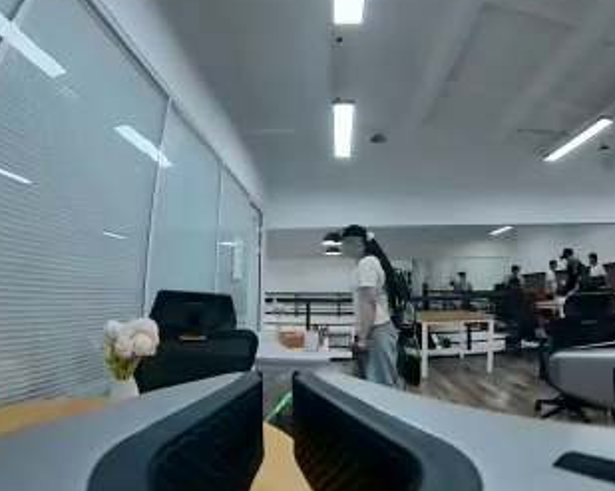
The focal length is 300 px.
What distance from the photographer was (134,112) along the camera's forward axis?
140.1 centimetres

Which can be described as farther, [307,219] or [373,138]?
[307,219]

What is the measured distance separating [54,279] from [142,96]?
1.124 metres

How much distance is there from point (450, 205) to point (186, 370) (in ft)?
15.790

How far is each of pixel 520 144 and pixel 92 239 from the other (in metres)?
6.280

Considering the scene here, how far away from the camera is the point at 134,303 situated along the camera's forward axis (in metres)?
1.462

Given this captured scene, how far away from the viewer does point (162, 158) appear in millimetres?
1724

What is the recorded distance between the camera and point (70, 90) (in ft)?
3.068

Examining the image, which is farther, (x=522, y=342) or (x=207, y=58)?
(x=522, y=342)

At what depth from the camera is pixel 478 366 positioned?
3.891 m

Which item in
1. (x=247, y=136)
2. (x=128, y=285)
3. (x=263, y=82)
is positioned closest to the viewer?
(x=128, y=285)

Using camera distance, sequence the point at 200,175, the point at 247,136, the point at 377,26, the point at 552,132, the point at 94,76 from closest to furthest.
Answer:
1. the point at 94,76
2. the point at 200,175
3. the point at 377,26
4. the point at 247,136
5. the point at 552,132

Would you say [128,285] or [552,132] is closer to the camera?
[128,285]

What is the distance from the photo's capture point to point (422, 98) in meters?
3.827

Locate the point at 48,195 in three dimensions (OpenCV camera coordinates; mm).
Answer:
(-970, -175, 895)

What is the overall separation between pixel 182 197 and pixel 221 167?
93.0 cm

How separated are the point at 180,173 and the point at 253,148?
2.291 metres

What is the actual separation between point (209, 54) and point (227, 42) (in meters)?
0.370

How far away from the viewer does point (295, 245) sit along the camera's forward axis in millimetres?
5423

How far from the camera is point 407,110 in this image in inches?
161.47

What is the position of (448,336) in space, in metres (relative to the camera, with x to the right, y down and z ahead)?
(2.388, 1.563, 4.787)

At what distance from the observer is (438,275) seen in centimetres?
533.8

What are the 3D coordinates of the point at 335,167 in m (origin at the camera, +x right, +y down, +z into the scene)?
(0.476, -1.306, 4.941)
